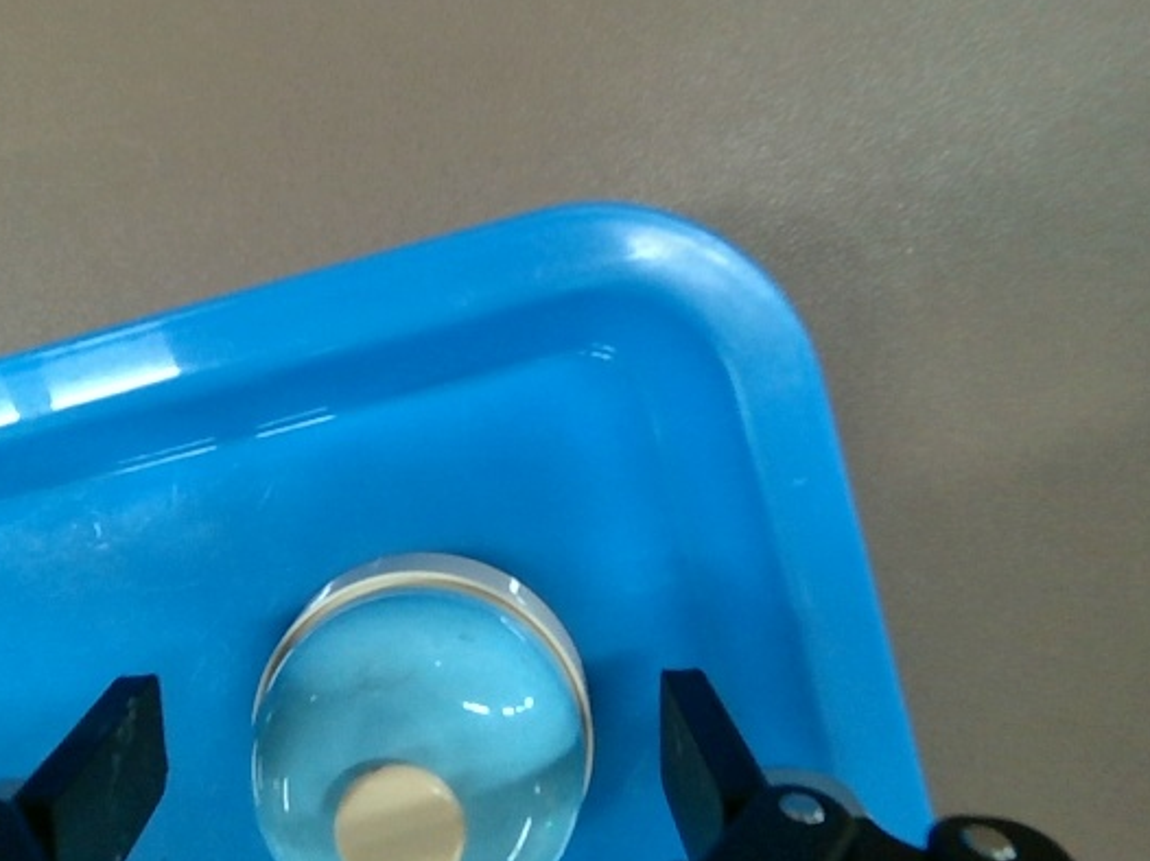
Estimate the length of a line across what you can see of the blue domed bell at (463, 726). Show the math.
Actual size ~ 5.8 cm
Edge pixels: (254, 726), (593, 726)
Size in the image = 593 - 254 = 339 px
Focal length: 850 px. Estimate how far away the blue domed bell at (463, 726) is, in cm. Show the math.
Distance = focal length * actual size / size in the image = 850 * 5.8 / 339 = 14.5 cm
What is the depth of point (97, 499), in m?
0.172
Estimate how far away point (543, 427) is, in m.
0.164
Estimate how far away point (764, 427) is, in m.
0.133
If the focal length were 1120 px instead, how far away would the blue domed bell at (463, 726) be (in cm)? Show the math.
Distance = focal length * actual size / size in the image = 1120 * 5.8 / 339 = 19.2 cm
